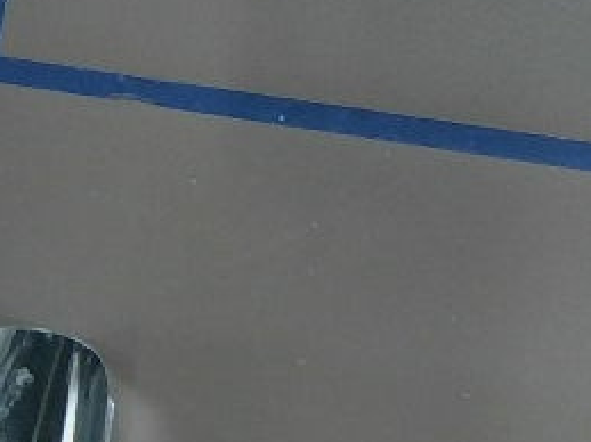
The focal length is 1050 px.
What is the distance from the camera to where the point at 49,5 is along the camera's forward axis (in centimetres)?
39.7

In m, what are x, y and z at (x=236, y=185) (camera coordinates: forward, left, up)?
(0.380, 0.021, 0.013)

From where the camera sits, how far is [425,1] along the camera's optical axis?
1.220ft

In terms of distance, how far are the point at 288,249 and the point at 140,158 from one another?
2.50 inches

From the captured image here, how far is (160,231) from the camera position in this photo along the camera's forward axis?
38.4cm

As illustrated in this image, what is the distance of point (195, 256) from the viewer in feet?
1.251

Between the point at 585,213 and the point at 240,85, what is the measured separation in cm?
13.0

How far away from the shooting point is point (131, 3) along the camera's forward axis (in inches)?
15.42

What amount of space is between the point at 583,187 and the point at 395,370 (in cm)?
9.1

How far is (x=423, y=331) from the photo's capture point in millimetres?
365

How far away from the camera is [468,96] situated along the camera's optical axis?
1.204 ft

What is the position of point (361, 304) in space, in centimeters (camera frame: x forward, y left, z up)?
(36.9, -2.3, -2.9)

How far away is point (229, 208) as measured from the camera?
0.380 m

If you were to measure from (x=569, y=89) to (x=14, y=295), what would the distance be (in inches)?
8.32

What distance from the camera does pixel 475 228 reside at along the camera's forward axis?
36.4 cm

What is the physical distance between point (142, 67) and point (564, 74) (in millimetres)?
151

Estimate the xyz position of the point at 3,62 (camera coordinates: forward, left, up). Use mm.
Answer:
(399, 106, 58)

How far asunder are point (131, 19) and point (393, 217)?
12.0 centimetres
